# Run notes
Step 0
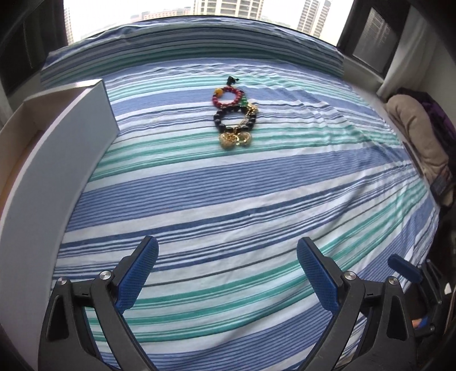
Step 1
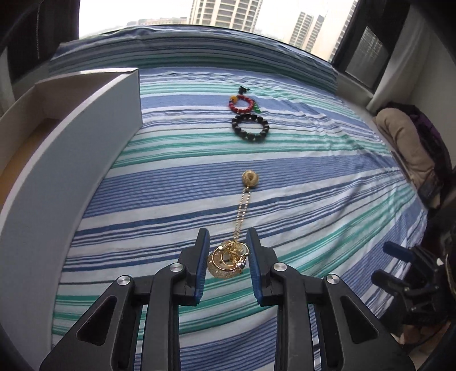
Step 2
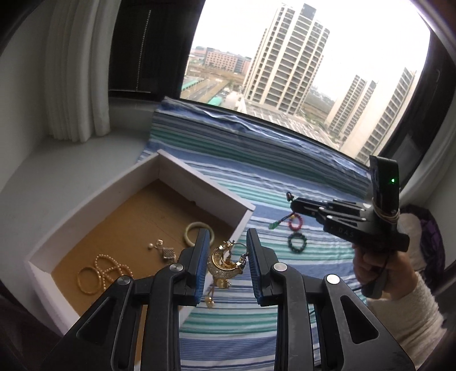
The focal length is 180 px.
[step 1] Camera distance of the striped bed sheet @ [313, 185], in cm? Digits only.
25.3

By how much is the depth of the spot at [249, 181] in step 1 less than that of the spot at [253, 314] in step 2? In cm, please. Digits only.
10.5

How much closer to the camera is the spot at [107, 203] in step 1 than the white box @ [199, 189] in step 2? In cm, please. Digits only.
29.0

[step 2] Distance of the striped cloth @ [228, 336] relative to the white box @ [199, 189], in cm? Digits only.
37.0

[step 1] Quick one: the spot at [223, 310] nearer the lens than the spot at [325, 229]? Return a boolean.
True

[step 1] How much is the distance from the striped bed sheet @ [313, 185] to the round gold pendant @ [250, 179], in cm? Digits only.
10.9

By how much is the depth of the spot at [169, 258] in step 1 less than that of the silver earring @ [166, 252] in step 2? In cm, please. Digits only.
20.9

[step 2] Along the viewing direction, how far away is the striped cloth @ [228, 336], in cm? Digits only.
27.5

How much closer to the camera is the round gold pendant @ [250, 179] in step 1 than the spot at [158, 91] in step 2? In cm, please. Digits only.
43.2

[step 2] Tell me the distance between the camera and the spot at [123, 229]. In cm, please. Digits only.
37.5

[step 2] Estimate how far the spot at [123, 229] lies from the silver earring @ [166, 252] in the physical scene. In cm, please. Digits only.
13.0

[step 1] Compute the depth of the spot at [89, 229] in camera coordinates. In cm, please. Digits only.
14.6

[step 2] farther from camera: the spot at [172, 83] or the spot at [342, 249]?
spot at [172, 83]

